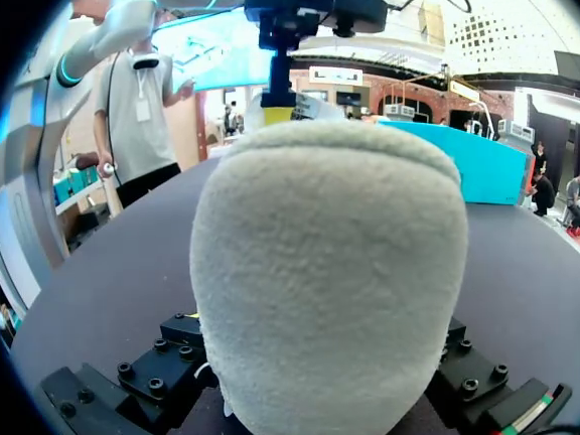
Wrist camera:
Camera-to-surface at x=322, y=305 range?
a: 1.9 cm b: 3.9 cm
b

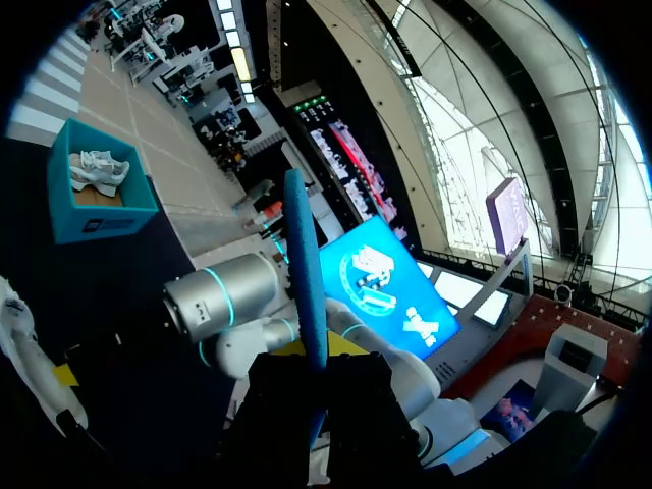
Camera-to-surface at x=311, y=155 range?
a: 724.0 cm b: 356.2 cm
a

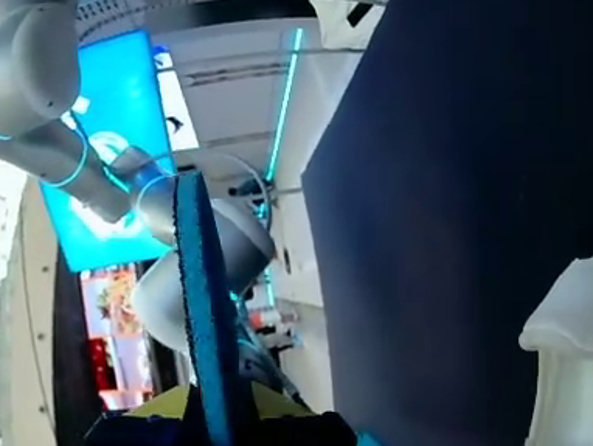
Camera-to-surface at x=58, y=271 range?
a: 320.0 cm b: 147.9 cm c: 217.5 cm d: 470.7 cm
d

